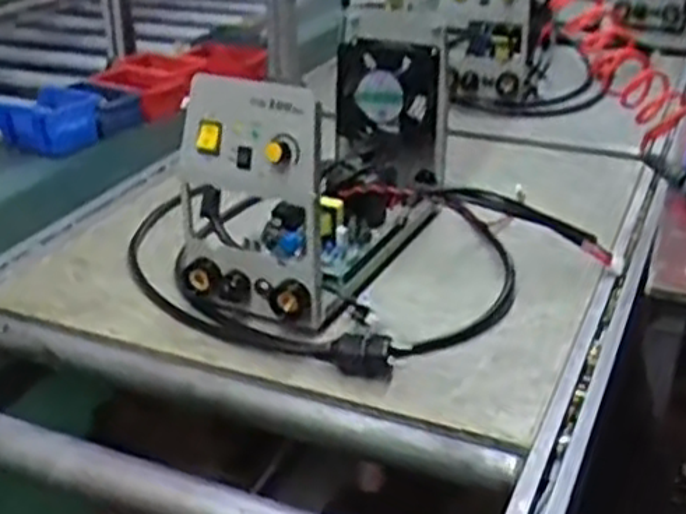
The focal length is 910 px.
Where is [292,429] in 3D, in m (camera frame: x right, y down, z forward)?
(-0.046, 0.158, 0.832)

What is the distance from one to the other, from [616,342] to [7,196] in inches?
34.24

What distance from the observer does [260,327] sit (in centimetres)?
89.7

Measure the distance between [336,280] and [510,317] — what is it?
18.3 cm

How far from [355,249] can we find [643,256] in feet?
1.045

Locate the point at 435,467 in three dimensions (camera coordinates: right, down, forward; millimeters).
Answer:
(79, 180, 780)

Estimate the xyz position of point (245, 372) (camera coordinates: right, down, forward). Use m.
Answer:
(-0.092, 0.108, 0.849)

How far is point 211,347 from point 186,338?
3.0cm

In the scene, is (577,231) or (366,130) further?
(366,130)

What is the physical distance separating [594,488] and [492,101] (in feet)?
2.043

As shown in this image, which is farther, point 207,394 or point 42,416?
point 42,416

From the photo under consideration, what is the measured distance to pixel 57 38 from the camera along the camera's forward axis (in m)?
2.266

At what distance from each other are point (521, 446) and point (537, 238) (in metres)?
0.336

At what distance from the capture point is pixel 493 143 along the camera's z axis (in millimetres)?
1409

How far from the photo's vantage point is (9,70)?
1997 mm

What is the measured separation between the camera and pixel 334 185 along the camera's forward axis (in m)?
1.029

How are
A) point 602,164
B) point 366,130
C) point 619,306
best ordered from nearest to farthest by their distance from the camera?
point 619,306 → point 366,130 → point 602,164

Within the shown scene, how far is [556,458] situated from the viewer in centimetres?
74.8

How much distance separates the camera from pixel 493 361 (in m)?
0.859

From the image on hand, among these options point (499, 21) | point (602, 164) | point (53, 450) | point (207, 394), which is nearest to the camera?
point (53, 450)

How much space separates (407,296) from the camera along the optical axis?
954 mm

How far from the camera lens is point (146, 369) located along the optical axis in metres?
0.876

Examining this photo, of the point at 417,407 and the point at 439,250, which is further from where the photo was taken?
the point at 439,250
